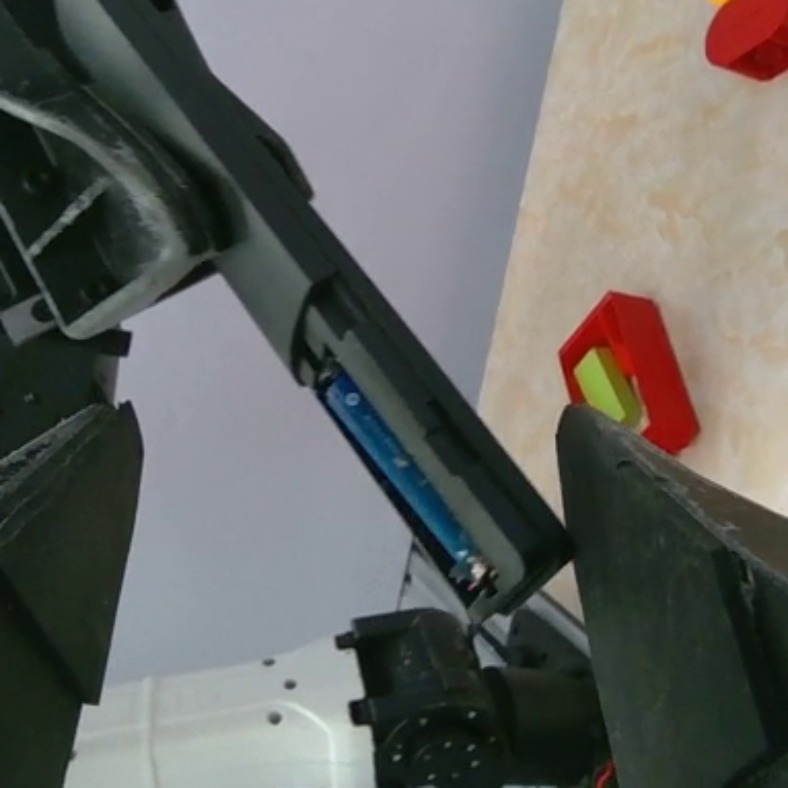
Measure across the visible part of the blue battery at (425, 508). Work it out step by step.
True size ≈ 4.0 cm
Edges: (330, 379), (480, 581)
Size in pixels = √((480 − 330)² + (581 − 379)²) = 252 px
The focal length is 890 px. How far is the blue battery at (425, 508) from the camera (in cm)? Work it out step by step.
Distance from the camera = focal length × true size / size in pixels = 890 × 4.0 / 252 = 14.1 cm
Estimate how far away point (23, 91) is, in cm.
18.8
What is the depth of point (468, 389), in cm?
81.3
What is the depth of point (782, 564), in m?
0.081
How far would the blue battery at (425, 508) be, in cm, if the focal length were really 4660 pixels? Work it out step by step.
Distance from the camera = focal length × true size / size in pixels = 4660 × 4.0 / 252 = 74.0 cm
